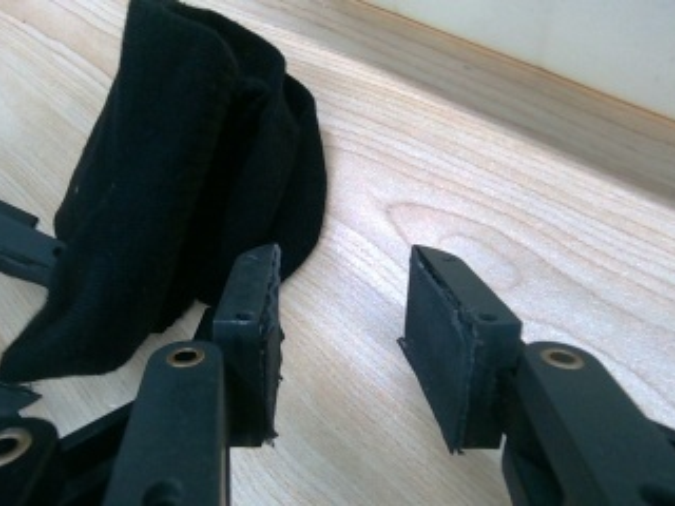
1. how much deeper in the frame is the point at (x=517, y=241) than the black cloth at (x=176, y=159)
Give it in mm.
22
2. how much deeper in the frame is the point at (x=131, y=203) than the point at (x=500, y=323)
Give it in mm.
43
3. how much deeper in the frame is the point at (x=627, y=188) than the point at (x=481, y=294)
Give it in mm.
55
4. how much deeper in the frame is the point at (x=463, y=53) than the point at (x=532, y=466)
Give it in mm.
99
